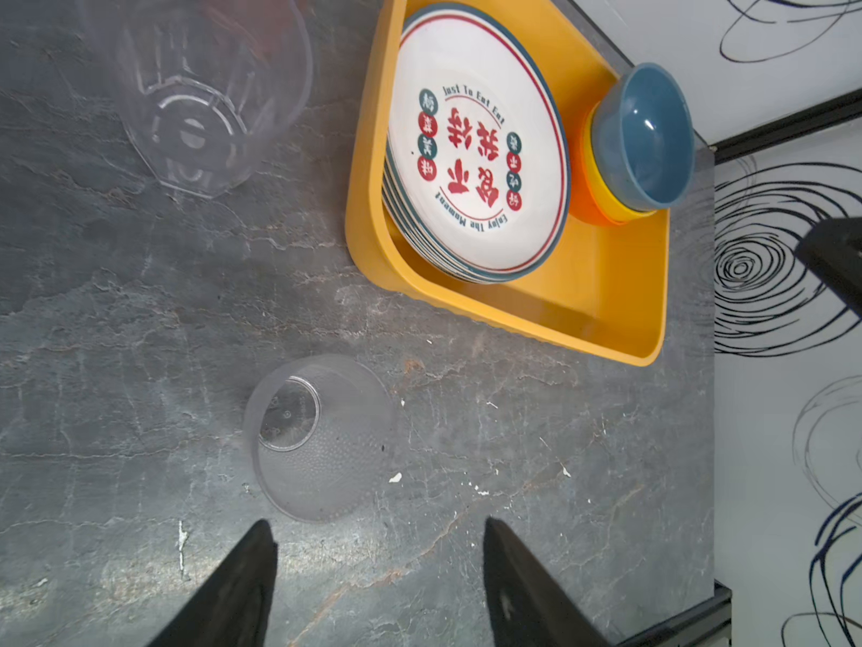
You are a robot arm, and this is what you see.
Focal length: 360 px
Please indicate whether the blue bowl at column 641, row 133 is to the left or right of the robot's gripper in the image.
right
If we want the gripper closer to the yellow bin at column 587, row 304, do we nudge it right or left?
right
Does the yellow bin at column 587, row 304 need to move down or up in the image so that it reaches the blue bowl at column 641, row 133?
up
